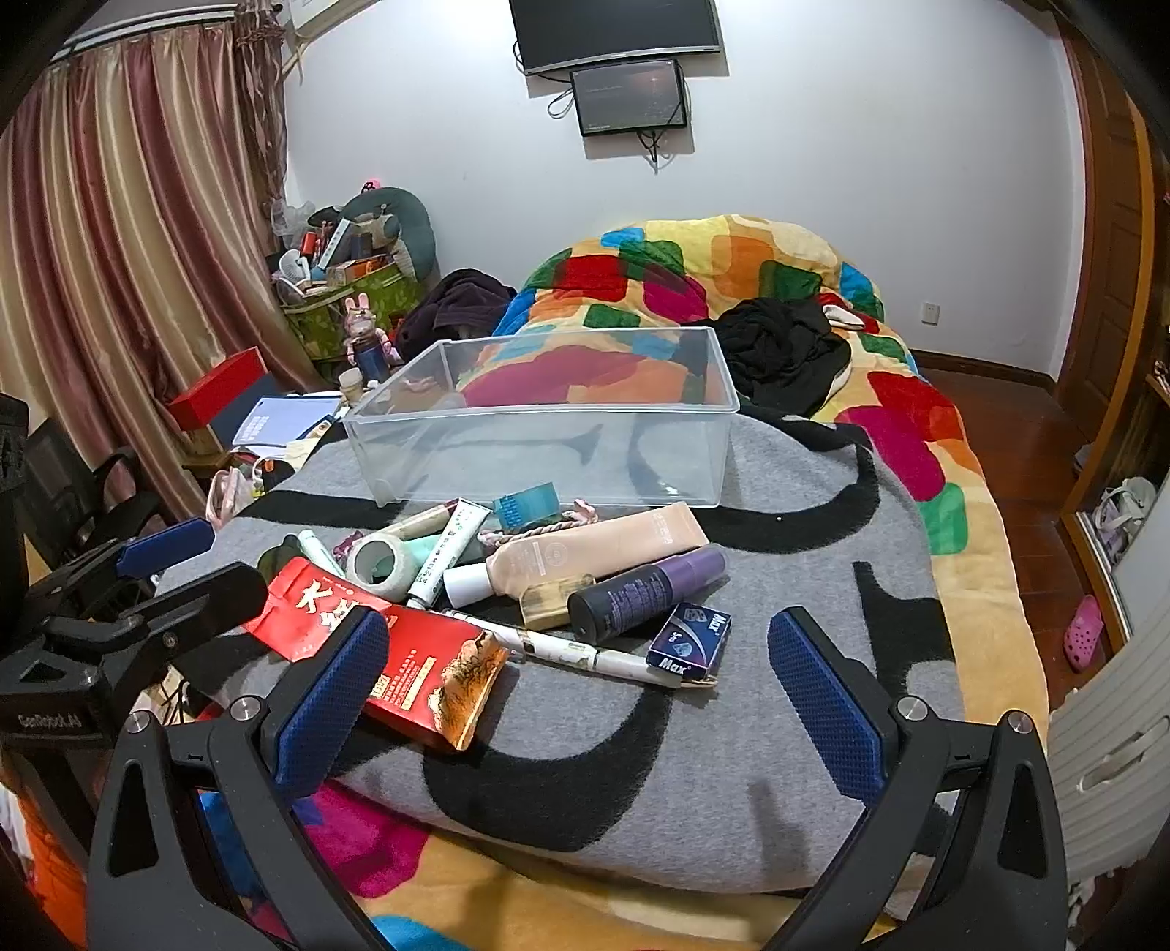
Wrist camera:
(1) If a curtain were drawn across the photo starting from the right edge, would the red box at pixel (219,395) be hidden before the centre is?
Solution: no
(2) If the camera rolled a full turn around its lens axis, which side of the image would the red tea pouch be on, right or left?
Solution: left
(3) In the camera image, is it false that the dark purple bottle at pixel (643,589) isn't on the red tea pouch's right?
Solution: yes
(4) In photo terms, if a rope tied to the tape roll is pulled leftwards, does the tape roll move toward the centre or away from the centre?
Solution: away from the centre
